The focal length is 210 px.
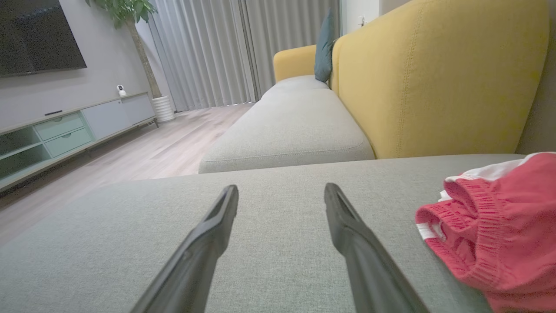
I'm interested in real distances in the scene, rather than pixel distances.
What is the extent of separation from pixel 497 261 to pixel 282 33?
381.7 centimetres

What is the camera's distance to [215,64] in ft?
11.664

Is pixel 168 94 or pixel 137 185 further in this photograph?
pixel 168 94

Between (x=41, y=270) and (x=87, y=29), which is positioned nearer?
(x=41, y=270)

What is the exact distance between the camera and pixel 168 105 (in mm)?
3276

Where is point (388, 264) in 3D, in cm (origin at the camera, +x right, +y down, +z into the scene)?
(3.4, 2.8, 6.5)

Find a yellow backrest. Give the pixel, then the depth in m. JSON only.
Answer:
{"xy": [435, 78], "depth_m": 0.438}

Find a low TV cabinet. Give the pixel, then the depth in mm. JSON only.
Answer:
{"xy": [65, 125], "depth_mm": 1827}

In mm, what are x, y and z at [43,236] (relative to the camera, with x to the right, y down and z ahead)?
(-437, 116, 375)

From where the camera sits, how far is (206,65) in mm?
3586

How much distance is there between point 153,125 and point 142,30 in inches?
58.47

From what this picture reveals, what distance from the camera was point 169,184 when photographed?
477 millimetres

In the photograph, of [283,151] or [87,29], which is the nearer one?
[283,151]

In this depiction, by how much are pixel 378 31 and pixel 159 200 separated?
721 mm

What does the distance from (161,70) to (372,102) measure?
4.127m

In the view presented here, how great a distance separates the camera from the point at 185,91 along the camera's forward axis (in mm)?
3849

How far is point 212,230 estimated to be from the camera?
78 mm

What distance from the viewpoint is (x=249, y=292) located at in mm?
212

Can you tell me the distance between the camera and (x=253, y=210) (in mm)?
324
